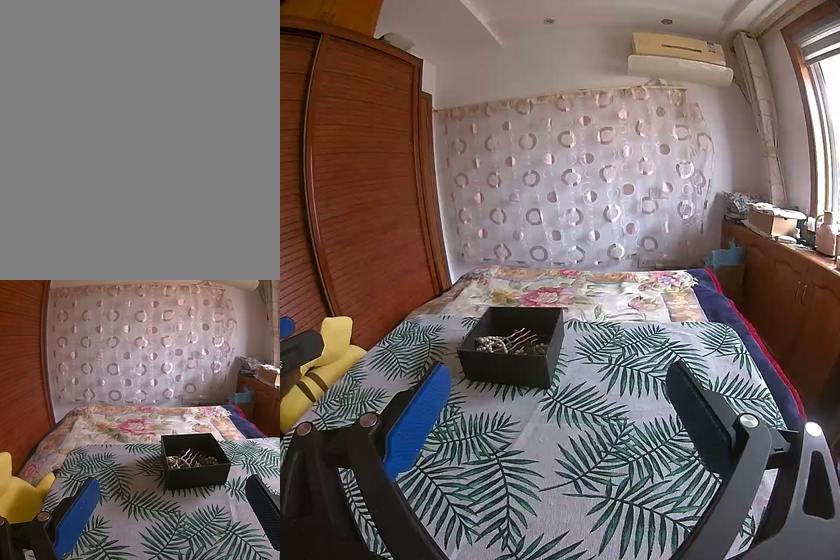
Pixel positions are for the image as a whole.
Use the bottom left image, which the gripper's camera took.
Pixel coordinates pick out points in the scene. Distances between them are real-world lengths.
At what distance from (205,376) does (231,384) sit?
0.39 meters

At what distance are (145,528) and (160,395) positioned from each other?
79.67 inches

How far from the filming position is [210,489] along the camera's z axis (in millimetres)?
325

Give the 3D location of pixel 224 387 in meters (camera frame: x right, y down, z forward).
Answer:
(1.066, -0.428, 2.136)

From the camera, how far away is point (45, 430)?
1.21m

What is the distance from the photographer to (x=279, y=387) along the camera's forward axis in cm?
137.1

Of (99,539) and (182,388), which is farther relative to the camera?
(182,388)

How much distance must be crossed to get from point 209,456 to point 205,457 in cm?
1.5

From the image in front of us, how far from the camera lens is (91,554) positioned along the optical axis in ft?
0.71

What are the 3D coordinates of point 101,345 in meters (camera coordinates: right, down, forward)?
(-0.478, -0.856, 1.970)

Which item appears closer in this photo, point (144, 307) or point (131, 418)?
point (131, 418)

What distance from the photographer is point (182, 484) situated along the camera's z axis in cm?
33.1

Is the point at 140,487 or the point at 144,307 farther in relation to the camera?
the point at 144,307

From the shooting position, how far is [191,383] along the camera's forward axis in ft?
7.04

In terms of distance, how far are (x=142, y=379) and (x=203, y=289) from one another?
4.457 feet

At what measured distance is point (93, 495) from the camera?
0.11 metres

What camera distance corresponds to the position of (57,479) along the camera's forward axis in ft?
1.22
